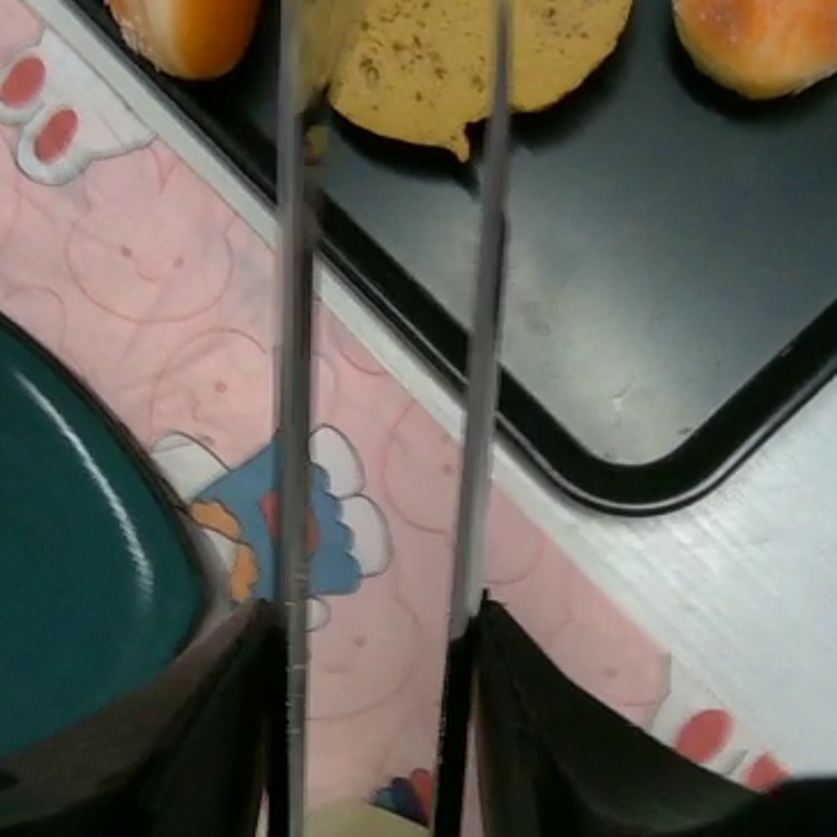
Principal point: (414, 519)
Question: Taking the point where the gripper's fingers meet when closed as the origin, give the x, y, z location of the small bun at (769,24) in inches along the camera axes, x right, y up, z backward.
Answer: 4.4, 6.5, -4.6

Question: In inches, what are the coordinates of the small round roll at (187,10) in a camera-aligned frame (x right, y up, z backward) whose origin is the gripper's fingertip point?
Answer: -2.6, 7.0, -5.2

